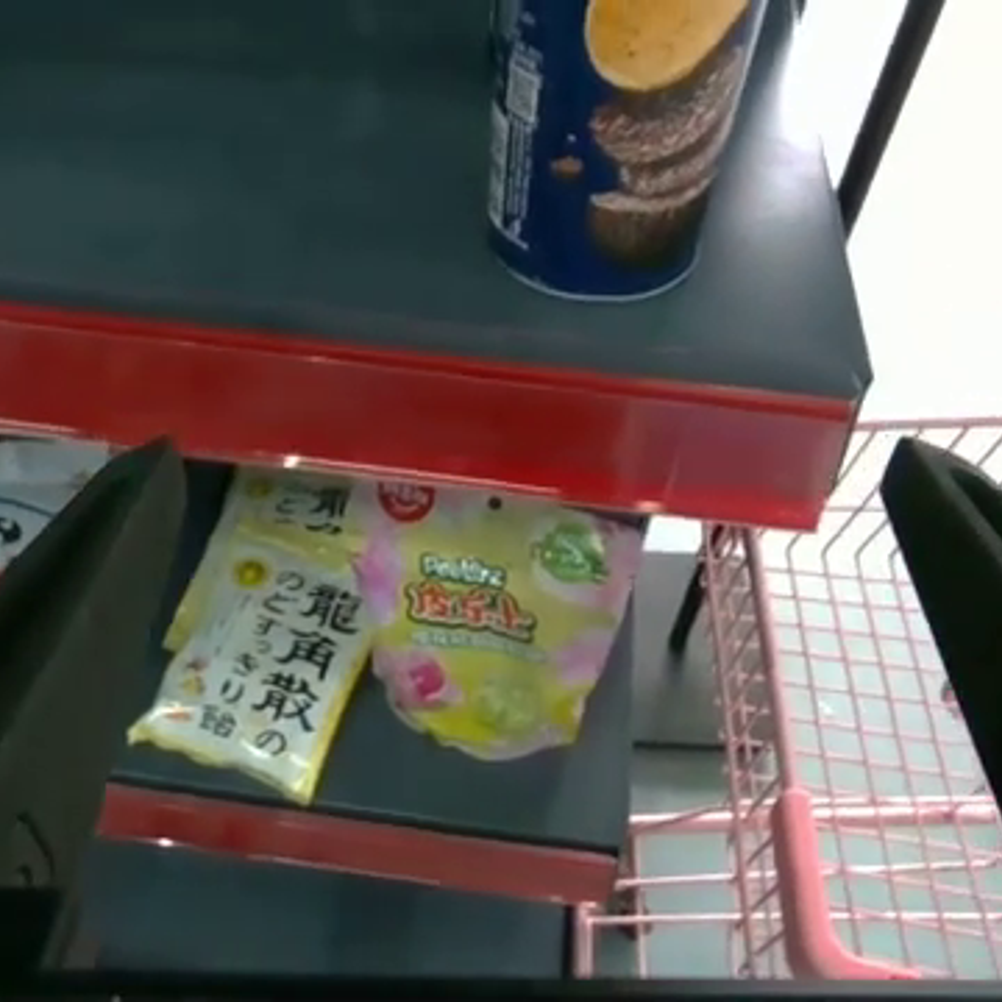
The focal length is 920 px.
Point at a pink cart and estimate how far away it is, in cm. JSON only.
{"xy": [800, 864], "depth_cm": 37.6}
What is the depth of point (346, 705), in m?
0.632
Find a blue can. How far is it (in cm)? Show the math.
Pixel: (627, 140)
Opposite edges: (490, 144), (723, 152)
Span in pixels = sqrt((723 - 490)^2 + (152 - 144)^2) = 233 px
Real span ≈ 6.1 cm
Depth = focal length * real span / span in pixels = 920 * 6.1 / 233 = 24.1 cm
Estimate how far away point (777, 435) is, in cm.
25.0
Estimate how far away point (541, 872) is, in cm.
59.6
